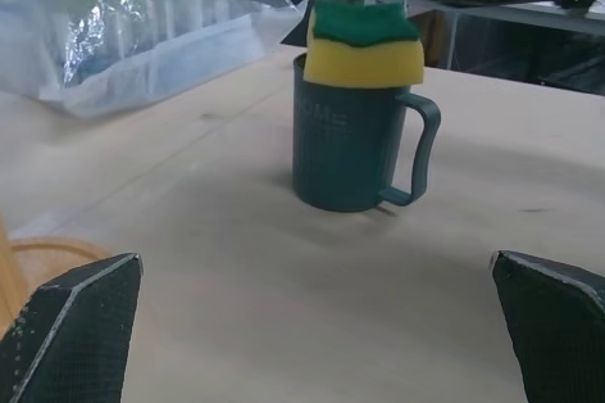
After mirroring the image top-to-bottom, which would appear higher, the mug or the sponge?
the mug

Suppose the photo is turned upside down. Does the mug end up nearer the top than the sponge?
yes

